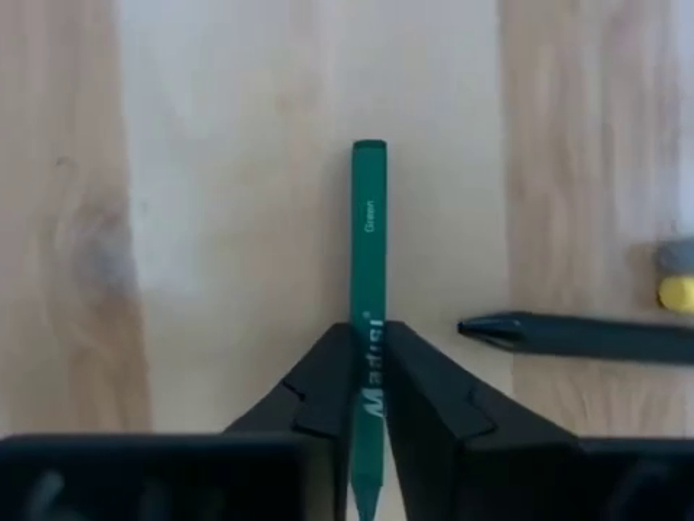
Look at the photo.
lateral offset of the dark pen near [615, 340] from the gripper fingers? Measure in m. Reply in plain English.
The TCP must translate sideways to align with the dark pen near [615, 340], by 0.054 meters to the right.
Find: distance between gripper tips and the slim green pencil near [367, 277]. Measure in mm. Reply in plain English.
The slim green pencil near [367, 277] lies roughly 21 millimeters from the fingertips.
